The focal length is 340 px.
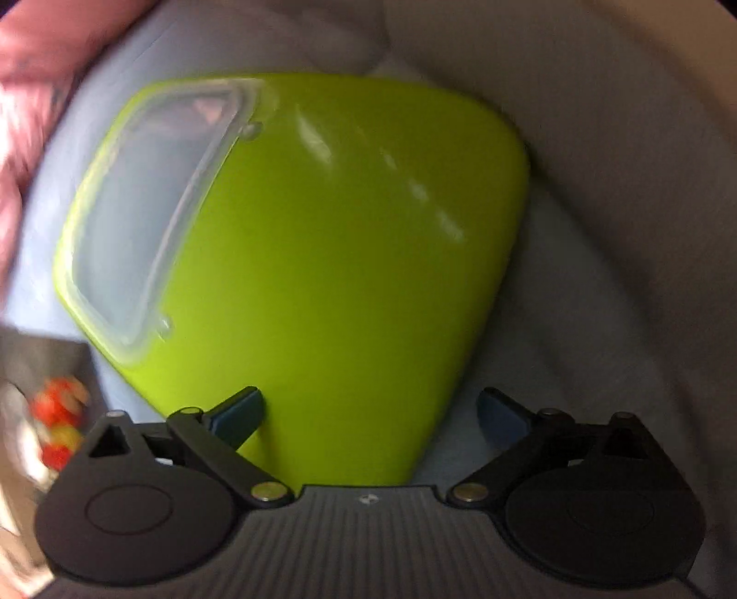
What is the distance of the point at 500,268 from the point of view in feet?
0.432

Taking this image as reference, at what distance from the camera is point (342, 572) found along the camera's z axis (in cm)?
3.9

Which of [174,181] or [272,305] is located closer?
[272,305]

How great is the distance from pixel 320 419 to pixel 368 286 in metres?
0.060

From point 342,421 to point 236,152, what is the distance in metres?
0.154

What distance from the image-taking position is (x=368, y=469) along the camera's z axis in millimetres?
133

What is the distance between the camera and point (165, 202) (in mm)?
179

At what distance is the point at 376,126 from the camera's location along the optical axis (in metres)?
0.144

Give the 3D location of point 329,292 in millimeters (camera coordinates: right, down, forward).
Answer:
(-17, -9, 143)

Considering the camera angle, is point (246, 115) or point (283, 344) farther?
point (246, 115)

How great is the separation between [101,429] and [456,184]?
0.152 m

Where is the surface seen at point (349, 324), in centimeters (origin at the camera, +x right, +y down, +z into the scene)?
(-0.8, 0.5, 13.9)

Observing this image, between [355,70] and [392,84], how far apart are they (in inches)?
1.56

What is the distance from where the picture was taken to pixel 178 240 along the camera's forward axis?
0.562ft

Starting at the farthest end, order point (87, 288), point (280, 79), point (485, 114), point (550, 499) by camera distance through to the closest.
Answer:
1. point (87, 288)
2. point (280, 79)
3. point (485, 114)
4. point (550, 499)

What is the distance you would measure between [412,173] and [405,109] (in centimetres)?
3.7

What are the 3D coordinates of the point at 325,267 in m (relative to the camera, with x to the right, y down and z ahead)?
(-0.019, -0.020, 0.145)

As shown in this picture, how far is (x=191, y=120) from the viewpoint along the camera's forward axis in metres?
0.183

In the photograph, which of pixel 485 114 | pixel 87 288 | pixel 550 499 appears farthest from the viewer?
pixel 87 288

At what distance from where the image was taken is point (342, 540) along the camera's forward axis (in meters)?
0.045

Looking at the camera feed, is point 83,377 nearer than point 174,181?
No

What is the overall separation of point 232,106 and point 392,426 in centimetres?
20.4

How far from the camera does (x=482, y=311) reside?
0.132 meters
